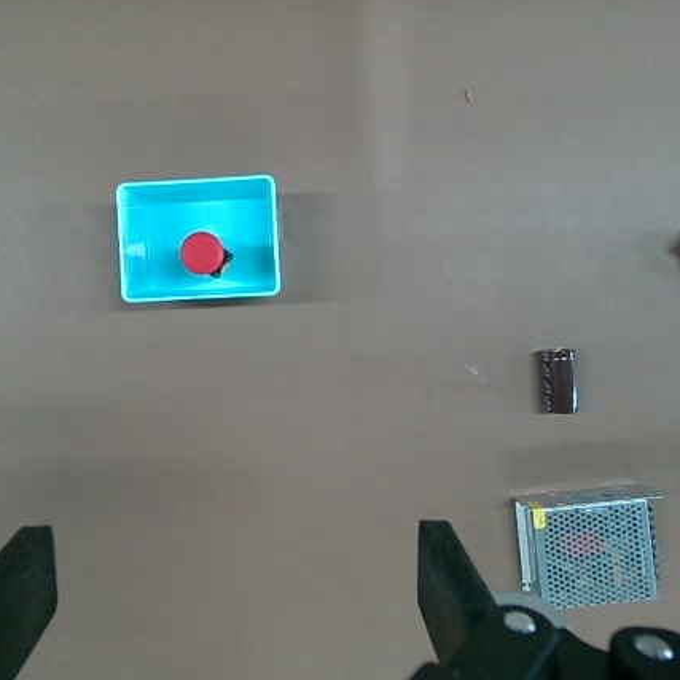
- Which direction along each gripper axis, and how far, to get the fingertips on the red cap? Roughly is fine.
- Left by 6 cm / up by 7 cm / forward by 39 cm.
